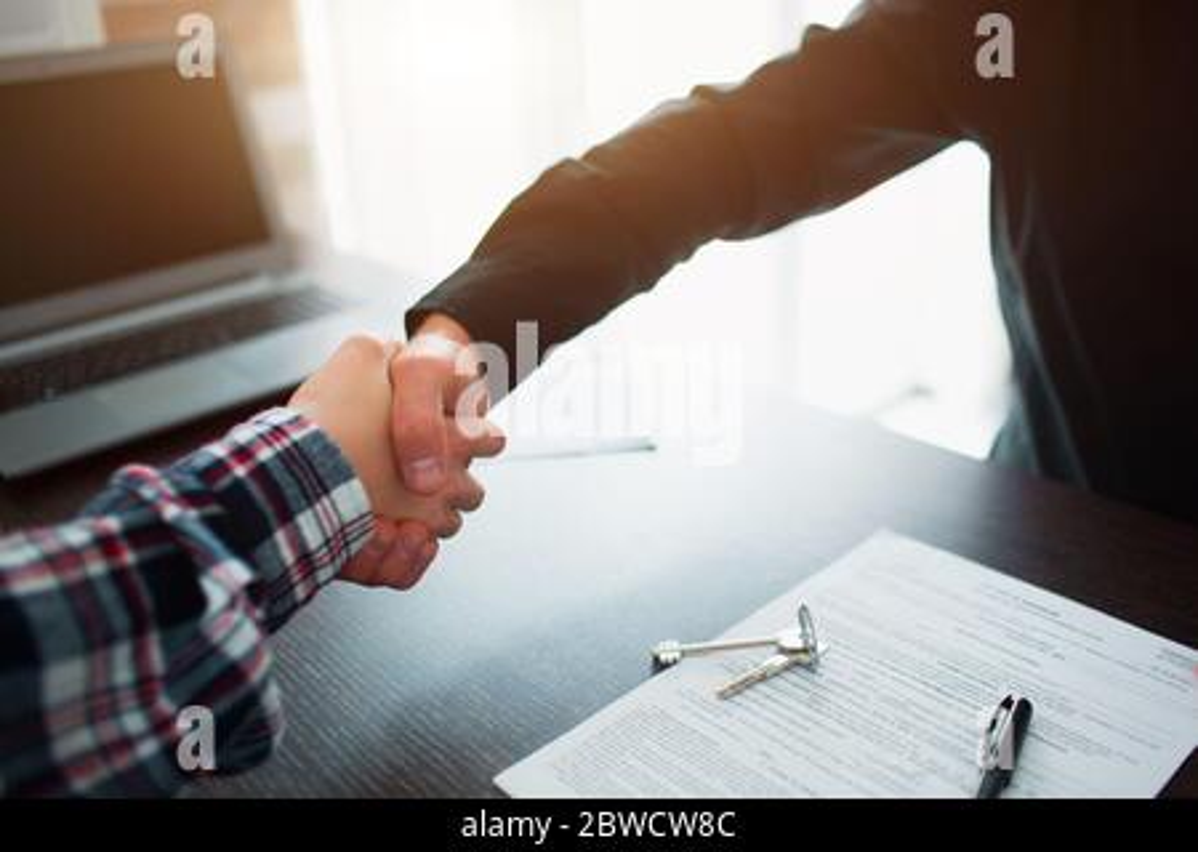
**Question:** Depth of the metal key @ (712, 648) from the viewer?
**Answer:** 80.1 cm

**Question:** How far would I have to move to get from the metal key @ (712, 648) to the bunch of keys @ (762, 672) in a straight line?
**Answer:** 2.9 cm

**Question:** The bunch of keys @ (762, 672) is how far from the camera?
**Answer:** 78.3 cm

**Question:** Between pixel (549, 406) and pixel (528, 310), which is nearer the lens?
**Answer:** Pixel (528, 310)

